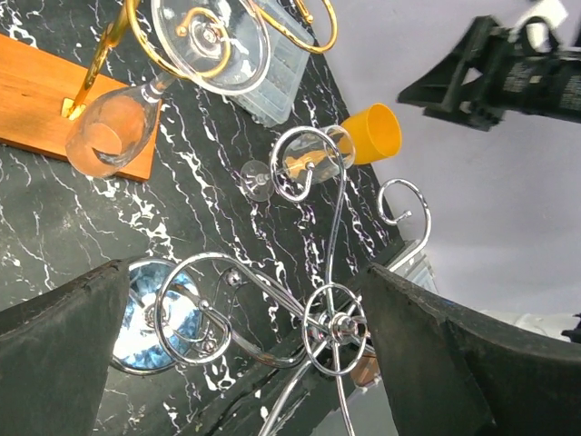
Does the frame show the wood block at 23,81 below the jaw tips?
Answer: No.
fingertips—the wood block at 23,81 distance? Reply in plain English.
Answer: Distance from the claw tips to the wood block at 23,81 is estimated at 429 mm.
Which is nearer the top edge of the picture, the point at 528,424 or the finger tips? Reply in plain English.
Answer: The finger tips are closer to the top edge than the point at 528,424.
